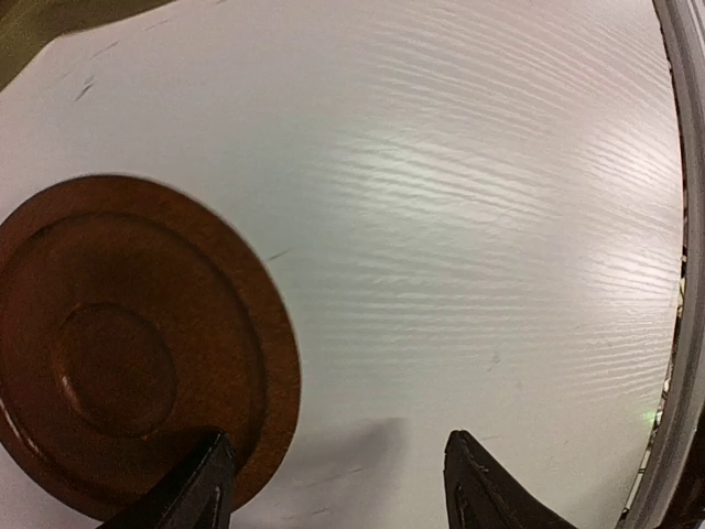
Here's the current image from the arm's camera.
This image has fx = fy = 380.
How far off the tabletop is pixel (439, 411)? About 0.000m
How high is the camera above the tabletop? About 0.104m
